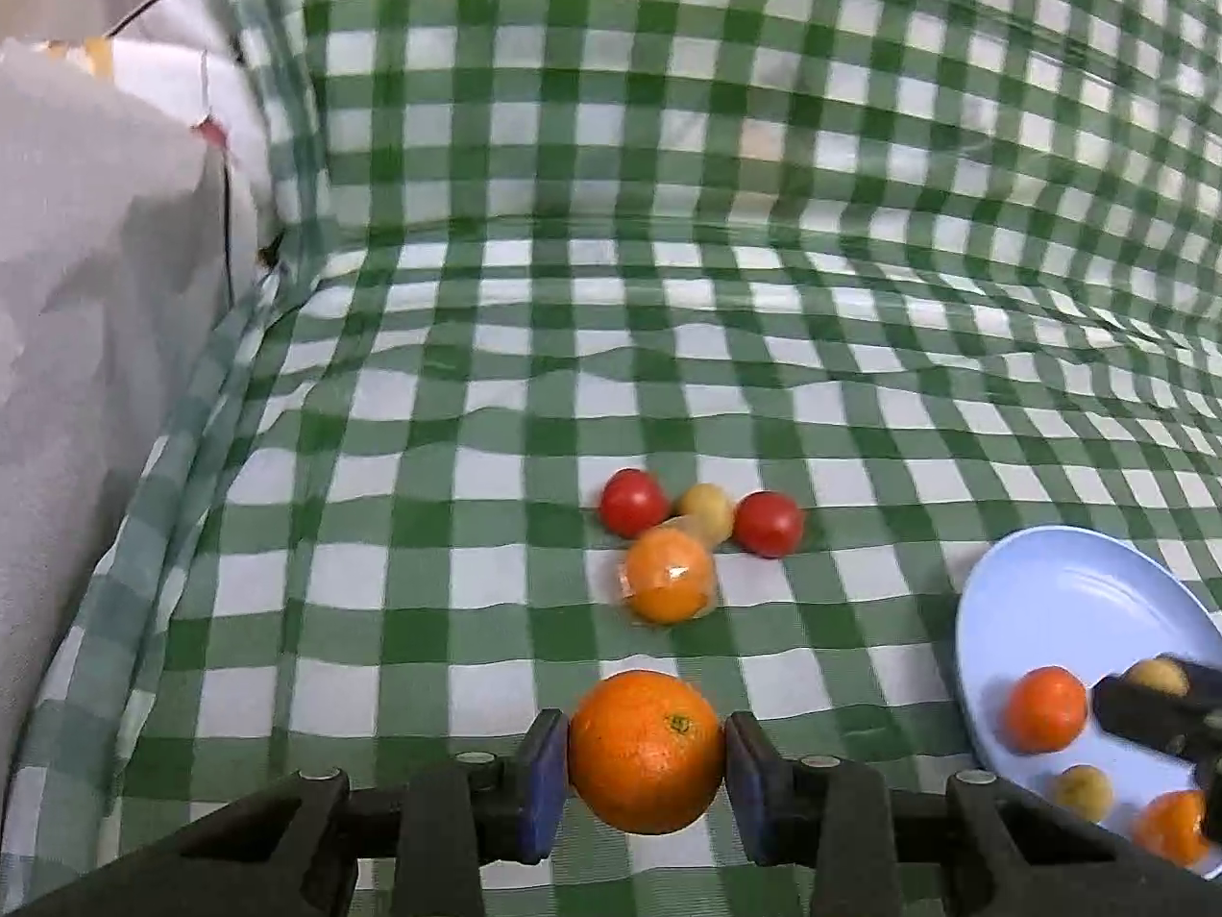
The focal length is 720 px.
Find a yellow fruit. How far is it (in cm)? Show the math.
Position in the image: (705, 506)
Edge pixels: (690, 489), (729, 535)
Apparent span = sqrt((729 - 690)^2 + (535 - 489)^2) = 60 px
Real span ≈ 2.8 cm
Distance from the camera = focal length * real span / apparent span = 720 * 2.8 / 60 = 33.6 cm
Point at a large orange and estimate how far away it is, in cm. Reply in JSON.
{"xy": [647, 744], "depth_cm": 13.4}
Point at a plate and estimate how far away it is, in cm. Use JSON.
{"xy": [1067, 596], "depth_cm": 33.4}
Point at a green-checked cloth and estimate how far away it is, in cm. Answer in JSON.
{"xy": [950, 232], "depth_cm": 54.0}
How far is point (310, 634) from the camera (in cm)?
26.7
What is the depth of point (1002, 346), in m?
0.490
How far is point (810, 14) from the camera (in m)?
0.403
